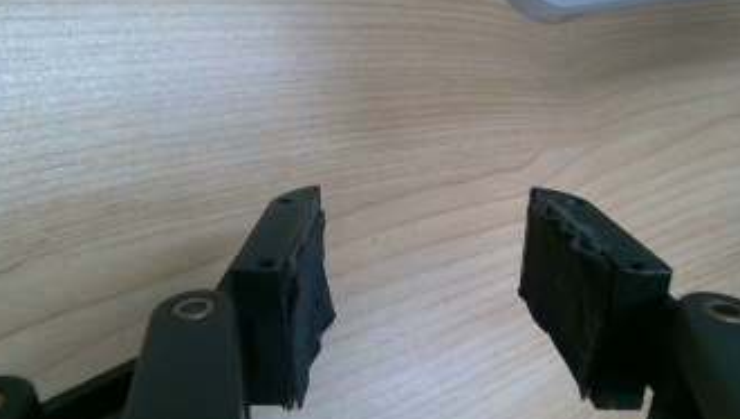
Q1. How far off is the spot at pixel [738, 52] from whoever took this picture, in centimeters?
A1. Close to 24.4cm.

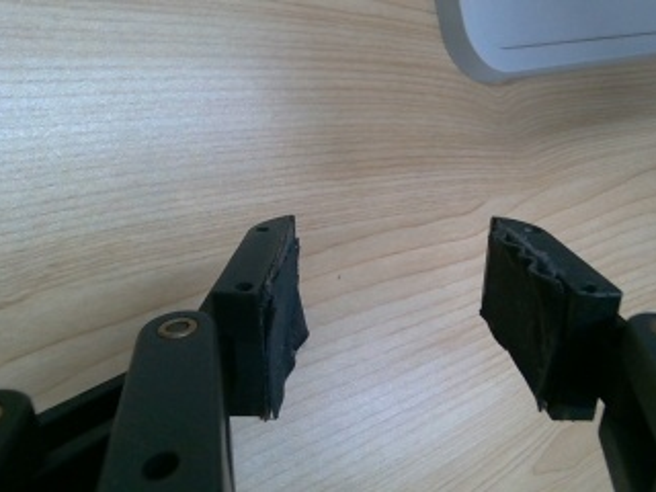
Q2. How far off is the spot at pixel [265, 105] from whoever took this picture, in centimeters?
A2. Close to 14.1cm.

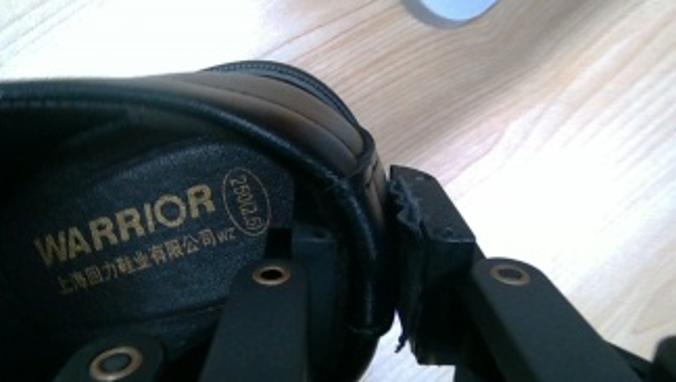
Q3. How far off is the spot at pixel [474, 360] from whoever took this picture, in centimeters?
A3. Close to 7.8cm.

